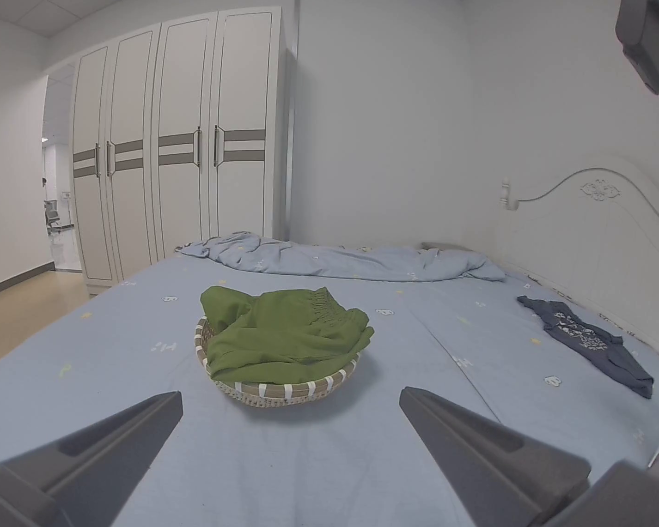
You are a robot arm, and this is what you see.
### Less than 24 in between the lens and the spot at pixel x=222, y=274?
No.

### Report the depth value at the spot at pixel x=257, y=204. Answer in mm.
1360

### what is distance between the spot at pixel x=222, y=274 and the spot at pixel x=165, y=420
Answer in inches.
33.0

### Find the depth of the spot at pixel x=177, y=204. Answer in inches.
50.8

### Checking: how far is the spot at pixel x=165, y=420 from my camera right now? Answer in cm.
6.5

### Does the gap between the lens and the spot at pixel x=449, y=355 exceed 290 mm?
Yes.

